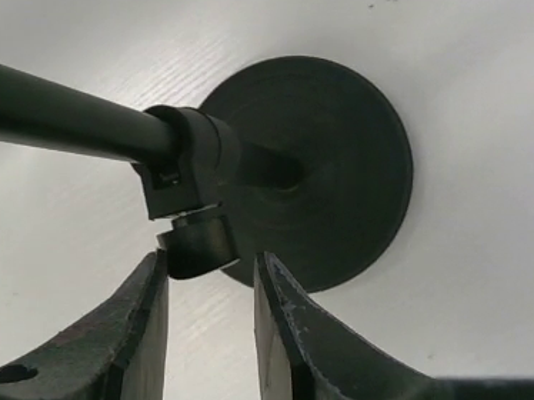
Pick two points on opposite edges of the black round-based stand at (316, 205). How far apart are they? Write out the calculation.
Actual size: about 11.0 cm
Opposite edges: (296, 58), (328, 287)
Apparent size = sqrt((328 - 296)^2 + (287 - 58)^2) = 231 px
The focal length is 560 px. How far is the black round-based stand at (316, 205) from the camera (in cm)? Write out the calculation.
Depth = focal length * actual size / apparent size = 560 * 11.0 / 231 = 26.7 cm
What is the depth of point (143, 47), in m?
0.302
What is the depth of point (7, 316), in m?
0.314
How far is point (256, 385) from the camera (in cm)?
27.4
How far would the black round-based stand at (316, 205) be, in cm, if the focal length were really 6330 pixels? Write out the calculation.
Depth = focal length * actual size / apparent size = 6330 * 11.0 / 231 = 301.4 cm
